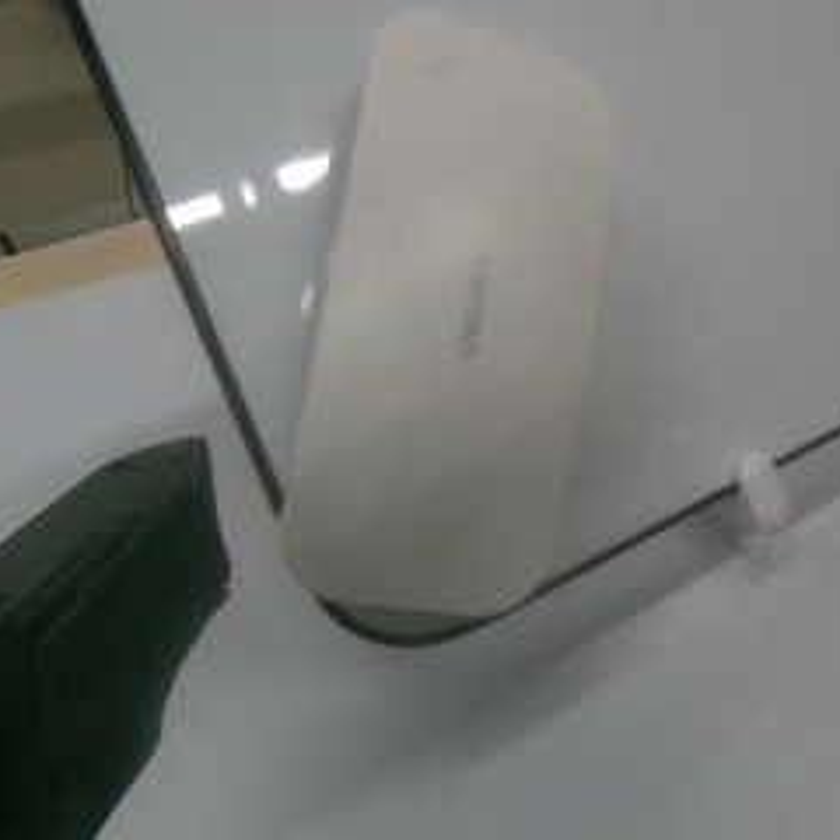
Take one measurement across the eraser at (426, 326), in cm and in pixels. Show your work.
Actual size ≈ 7.2 cm
Endpoints: (320, 307), (588, 357)
Apparent size = √((588 - 320)² + (357 - 307)²) = 273 px
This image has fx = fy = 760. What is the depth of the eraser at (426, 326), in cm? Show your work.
Depth = focal length · actual size / apparent size = 760 · 7.2 / 273 = 20.0 cm
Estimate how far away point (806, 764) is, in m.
0.192
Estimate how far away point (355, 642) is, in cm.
22.3
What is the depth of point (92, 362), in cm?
32.5
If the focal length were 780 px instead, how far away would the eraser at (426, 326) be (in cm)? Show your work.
Depth = focal length · actual size / apparent size = 780 · 7.2 / 273 = 20.6 cm
